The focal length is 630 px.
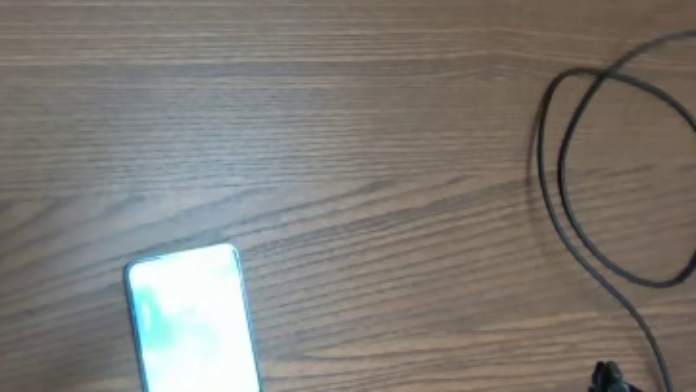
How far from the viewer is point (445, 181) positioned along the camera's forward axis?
0.51 metres

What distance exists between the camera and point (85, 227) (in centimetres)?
39.7

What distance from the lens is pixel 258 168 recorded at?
1.467 ft

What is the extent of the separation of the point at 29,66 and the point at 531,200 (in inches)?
15.68

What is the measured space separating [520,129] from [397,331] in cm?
20.2

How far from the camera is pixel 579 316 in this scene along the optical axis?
53.8cm

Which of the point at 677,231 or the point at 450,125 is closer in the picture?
the point at 450,125

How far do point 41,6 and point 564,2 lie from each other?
43.9 centimetres

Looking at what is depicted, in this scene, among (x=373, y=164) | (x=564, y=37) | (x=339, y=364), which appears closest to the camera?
(x=339, y=364)

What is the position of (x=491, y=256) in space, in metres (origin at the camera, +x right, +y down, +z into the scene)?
(0.113, 0.048, 0.513)

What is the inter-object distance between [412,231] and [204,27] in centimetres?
21.8

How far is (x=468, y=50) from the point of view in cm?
53.0

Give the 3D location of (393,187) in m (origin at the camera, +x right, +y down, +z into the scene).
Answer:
(0.033, -0.007, 0.487)

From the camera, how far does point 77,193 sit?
0.40 metres

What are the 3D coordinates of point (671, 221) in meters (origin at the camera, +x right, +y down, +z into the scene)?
(0.290, 0.023, 0.591)

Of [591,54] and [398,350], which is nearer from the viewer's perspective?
[398,350]

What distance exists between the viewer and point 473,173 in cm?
51.7

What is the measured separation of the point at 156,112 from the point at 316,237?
14.4 cm

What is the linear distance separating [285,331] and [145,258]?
0.11 m

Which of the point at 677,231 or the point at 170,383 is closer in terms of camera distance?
the point at 170,383

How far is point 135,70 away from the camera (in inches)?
16.60

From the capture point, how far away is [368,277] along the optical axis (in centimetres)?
46.9

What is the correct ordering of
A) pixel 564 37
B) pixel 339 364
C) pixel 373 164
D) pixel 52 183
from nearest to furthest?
pixel 52 183
pixel 339 364
pixel 373 164
pixel 564 37
